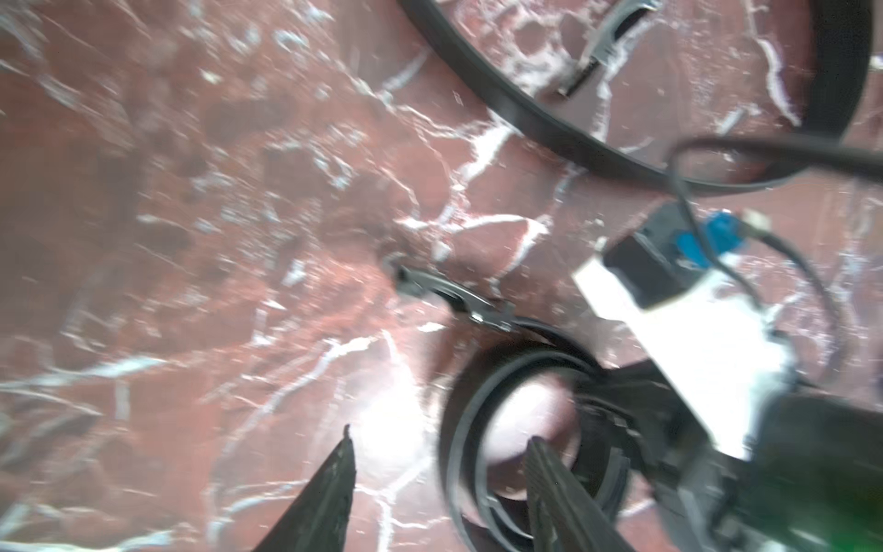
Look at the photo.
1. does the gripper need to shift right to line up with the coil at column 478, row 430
yes
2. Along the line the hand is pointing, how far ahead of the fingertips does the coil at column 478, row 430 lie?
About 64 mm along the axis.
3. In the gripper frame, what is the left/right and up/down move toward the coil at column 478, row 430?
Shift 22 mm right and 74 mm down.
